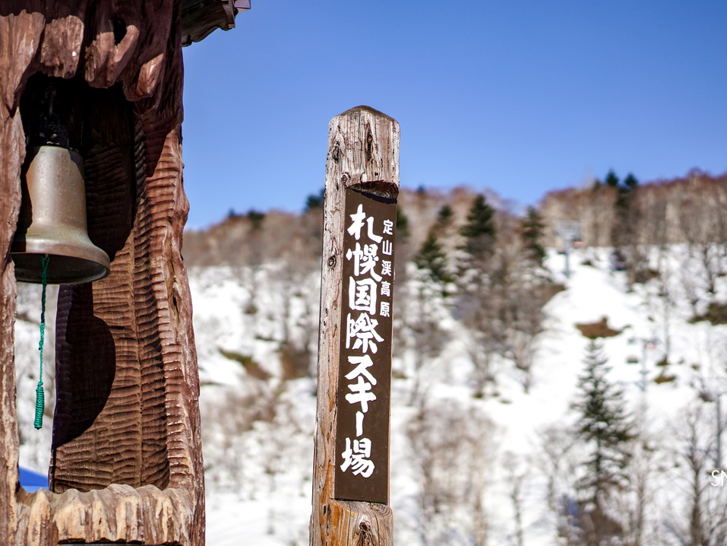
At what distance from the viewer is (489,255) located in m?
54.9

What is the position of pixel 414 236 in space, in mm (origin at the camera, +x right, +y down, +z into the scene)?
(3876, -2796, 66874)

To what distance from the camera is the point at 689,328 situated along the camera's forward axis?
48141mm

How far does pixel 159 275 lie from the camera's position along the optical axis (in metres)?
3.47

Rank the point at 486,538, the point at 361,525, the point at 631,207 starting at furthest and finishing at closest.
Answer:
the point at 631,207
the point at 486,538
the point at 361,525

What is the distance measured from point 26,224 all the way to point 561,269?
5662 cm

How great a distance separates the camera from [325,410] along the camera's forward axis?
342cm

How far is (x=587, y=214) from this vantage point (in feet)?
231

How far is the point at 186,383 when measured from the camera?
11.1ft

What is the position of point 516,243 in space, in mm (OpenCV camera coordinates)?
(9984, -1910, 57301)

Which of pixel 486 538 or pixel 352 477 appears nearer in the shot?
pixel 352 477

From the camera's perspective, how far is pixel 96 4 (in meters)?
3.25

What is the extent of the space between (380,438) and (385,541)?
0.39 meters

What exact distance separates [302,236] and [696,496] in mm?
41625

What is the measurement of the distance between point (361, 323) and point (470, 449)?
32.0 m

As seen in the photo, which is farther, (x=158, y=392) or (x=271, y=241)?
(x=271, y=241)

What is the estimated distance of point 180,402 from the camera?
3.35 metres

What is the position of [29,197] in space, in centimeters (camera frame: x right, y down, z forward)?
(-126, -28, 336)

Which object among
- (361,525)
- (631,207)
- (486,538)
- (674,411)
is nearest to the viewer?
(361,525)

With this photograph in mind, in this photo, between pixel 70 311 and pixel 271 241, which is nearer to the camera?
pixel 70 311

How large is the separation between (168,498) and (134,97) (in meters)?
1.50

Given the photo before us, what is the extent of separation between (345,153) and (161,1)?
0.92 metres

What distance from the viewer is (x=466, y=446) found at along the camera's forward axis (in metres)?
34.9
